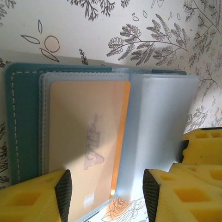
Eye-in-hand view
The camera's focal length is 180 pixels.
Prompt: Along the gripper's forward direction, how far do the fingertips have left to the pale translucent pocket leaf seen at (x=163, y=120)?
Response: 1.9 inches

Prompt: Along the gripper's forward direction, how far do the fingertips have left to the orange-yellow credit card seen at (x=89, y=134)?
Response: 0.5 inches

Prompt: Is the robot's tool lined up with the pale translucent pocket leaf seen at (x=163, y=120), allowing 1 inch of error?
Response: nope

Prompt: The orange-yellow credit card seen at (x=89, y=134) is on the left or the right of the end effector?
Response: left

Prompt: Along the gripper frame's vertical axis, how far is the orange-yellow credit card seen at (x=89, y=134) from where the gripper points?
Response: up by 0.7 inches

